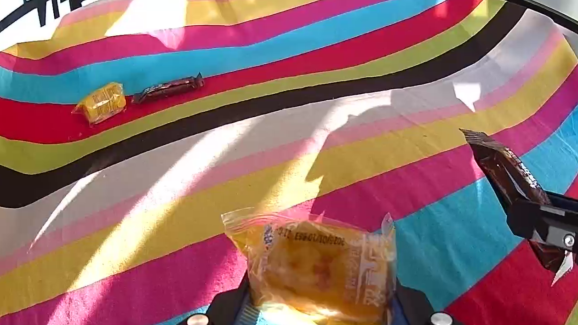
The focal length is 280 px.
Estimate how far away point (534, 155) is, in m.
0.250
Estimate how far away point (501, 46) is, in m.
0.355
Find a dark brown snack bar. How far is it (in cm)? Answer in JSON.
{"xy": [512, 182], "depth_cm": 12.2}
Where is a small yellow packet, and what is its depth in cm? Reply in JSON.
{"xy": [106, 101], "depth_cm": 25.4}
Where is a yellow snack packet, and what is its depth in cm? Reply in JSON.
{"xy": [318, 276], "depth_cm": 9.2}
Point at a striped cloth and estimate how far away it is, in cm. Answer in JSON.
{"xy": [336, 99], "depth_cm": 30.2}
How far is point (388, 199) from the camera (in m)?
0.193
